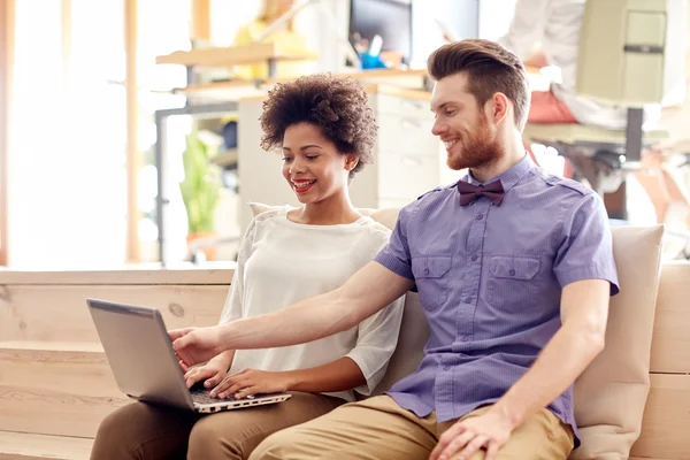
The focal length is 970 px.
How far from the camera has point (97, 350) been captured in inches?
105

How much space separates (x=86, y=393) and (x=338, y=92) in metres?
1.22

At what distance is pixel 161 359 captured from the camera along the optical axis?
1591 mm

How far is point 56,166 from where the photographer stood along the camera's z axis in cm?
636

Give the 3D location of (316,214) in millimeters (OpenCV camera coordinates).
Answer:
(-59, -32, 2008)

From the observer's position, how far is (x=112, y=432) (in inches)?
68.0

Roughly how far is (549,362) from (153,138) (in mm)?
5589

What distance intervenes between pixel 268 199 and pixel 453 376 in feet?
7.40

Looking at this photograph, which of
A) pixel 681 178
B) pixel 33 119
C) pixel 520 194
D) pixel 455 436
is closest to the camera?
pixel 455 436

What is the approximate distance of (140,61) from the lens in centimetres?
665

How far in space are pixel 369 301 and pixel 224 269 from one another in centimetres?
74

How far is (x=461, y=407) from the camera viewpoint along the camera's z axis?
1.58 m

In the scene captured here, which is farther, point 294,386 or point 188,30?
point 188,30

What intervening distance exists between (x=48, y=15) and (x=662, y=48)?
14.1ft

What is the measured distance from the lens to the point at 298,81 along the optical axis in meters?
1.99

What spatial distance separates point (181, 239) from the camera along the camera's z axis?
22.7ft

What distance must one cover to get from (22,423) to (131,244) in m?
3.85

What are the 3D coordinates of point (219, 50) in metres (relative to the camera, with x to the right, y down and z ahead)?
(-0.52, -0.75, 4.00)

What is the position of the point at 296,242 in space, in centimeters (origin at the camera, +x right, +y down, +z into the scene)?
(-10, 2, 197)

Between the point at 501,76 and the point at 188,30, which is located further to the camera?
the point at 188,30

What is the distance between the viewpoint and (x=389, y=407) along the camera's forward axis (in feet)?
5.37

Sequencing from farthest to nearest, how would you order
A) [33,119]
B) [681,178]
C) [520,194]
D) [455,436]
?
[33,119] > [681,178] > [520,194] > [455,436]
